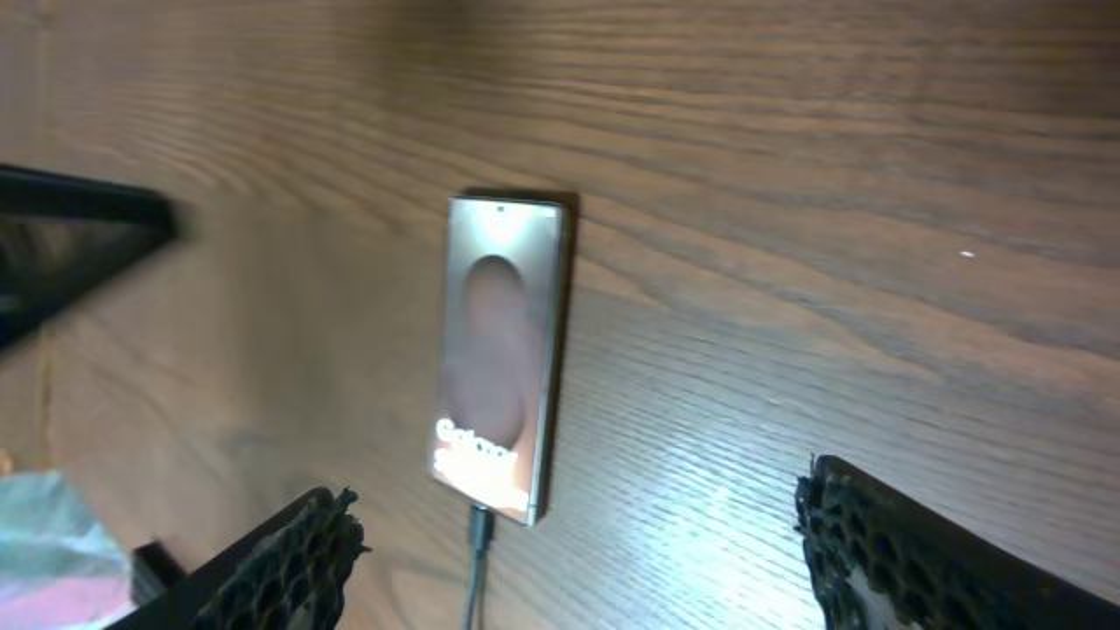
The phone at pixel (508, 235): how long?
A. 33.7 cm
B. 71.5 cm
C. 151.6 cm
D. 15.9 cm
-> D
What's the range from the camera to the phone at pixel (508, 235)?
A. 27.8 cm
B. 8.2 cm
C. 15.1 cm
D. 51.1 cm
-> A
